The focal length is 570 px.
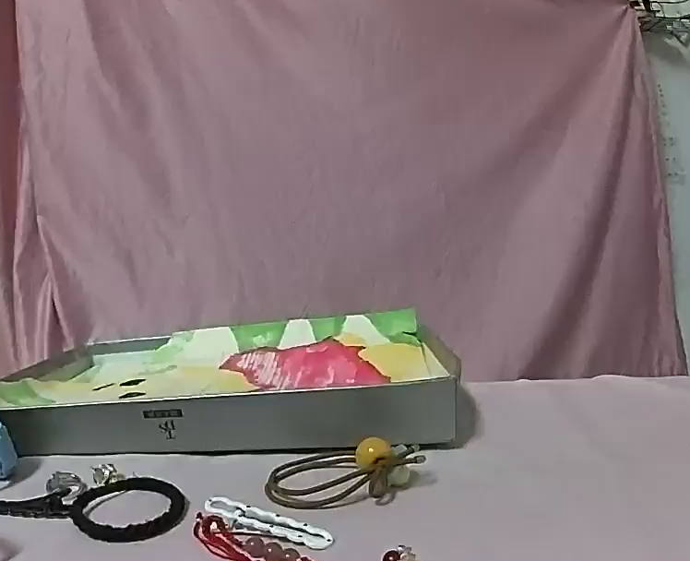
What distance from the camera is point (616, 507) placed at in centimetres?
22.3

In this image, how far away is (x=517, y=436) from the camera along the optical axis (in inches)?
12.37

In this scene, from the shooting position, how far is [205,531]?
0.215m

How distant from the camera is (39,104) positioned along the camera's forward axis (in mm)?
1108

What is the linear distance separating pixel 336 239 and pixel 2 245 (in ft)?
2.436

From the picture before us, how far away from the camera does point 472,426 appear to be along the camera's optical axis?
336mm

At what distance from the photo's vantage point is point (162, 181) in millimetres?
1147

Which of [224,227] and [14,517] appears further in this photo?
[224,227]

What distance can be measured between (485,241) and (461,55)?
406 millimetres

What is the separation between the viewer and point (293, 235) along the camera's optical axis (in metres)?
1.157

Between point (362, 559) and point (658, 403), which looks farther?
point (658, 403)

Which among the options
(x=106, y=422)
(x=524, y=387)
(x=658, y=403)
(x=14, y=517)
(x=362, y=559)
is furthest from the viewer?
(x=524, y=387)

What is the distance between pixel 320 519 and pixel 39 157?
1.166m

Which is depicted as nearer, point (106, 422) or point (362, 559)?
point (362, 559)

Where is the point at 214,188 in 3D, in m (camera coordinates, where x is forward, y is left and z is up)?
(1.156, 0.263, 0.198)

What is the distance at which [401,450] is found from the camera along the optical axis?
0.844 ft

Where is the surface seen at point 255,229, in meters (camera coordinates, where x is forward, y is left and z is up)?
(1.154, 0.178, 0.107)

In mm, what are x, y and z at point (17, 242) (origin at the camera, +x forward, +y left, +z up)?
(1103, 704, 118)

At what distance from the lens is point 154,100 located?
3.795 feet

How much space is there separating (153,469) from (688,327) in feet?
4.433

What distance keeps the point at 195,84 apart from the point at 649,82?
3.326 ft

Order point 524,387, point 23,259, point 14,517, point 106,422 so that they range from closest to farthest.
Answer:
point 14,517 < point 106,422 < point 524,387 < point 23,259

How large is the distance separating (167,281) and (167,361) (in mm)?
636
